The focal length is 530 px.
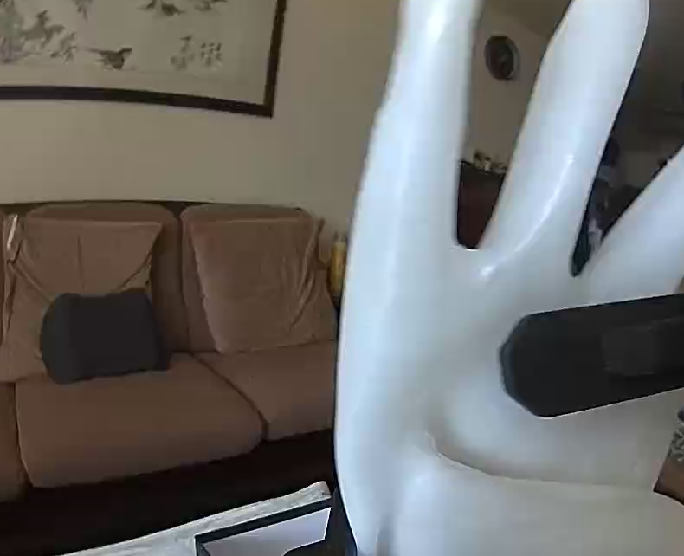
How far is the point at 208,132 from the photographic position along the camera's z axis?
2.022m

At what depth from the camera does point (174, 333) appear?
1.741m

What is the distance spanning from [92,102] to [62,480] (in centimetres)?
132.8

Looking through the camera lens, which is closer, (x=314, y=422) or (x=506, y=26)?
(x=314, y=422)

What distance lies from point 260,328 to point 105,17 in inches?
52.27

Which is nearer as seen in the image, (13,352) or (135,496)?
(135,496)

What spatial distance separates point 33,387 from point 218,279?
72.7 cm

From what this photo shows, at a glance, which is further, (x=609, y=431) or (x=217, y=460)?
(x=217, y=460)

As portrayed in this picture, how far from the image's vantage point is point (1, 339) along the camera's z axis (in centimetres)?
134.3

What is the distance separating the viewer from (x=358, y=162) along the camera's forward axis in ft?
8.156

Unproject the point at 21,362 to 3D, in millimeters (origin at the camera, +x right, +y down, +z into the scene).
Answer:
(-943, 207, 1340)

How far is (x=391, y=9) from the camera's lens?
2.457m

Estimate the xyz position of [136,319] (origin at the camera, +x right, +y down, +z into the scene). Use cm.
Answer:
(-61.8, 10.7, 151.2)

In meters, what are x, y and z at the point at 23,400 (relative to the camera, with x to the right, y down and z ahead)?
(-0.863, 0.291, 1.219)

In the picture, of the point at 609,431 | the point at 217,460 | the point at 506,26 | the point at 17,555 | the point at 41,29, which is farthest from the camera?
the point at 506,26

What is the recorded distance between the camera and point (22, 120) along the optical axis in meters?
1.570

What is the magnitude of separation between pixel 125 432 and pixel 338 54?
6.222 feet

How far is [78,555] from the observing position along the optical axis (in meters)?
0.634

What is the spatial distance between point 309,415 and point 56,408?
0.694 meters

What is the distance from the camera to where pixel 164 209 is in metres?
1.829

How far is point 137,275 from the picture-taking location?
1.614m

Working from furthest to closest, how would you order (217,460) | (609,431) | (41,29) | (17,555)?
(41,29)
(217,460)
(17,555)
(609,431)

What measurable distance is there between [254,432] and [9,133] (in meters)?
1.335
